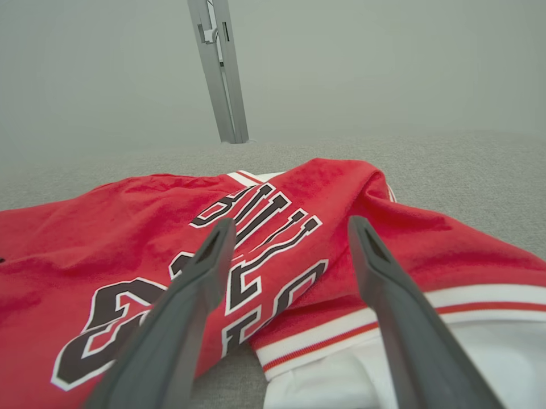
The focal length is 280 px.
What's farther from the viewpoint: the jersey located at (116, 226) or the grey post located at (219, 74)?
The grey post
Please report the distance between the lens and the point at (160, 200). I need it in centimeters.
24.3 centimeters
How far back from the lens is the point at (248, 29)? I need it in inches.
22.9 inches
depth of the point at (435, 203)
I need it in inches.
10.4 inches
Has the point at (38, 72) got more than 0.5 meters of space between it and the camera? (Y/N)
Y
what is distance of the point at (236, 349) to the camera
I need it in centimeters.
17.3 centimeters
